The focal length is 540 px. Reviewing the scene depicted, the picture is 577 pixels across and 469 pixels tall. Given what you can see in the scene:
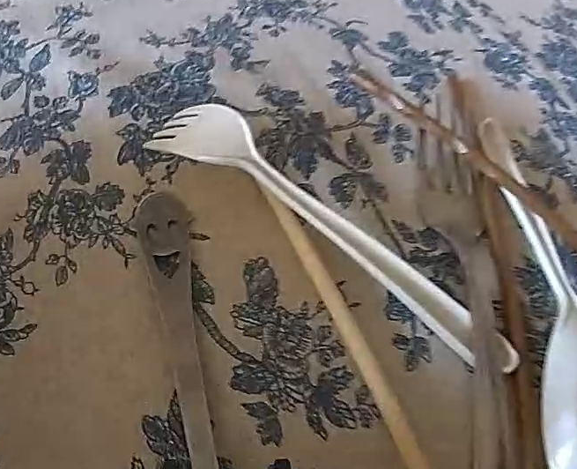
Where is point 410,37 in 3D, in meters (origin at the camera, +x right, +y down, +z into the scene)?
(0.064, -0.103, 0.264)

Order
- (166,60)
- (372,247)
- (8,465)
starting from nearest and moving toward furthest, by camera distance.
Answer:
(8,465)
(372,247)
(166,60)

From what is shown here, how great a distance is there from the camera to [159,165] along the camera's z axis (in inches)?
7.49

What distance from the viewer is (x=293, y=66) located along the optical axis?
23.5cm

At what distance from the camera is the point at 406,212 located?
7.54 inches

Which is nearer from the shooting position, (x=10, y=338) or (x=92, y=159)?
(x=10, y=338)

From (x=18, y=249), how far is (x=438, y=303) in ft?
0.45

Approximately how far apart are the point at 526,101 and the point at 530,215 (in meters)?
0.09

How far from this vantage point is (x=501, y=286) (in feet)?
0.58

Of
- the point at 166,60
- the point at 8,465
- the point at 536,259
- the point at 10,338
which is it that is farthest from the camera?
the point at 166,60

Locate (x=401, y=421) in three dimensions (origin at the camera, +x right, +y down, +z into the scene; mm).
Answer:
(32, 50, 140)

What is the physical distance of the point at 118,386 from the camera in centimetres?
14.0

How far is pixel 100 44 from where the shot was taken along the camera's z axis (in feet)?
0.77

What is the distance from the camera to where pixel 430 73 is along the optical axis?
0.25 meters

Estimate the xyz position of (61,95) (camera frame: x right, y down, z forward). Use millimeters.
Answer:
(-93, -62, 211)

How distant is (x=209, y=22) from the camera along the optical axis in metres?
0.25

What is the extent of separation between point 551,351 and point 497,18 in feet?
0.75

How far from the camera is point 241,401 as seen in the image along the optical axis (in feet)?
0.47

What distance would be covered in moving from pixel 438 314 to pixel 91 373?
0.345ft

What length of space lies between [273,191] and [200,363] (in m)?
0.06

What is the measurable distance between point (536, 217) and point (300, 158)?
0.09m

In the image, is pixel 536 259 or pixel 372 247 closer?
pixel 372 247
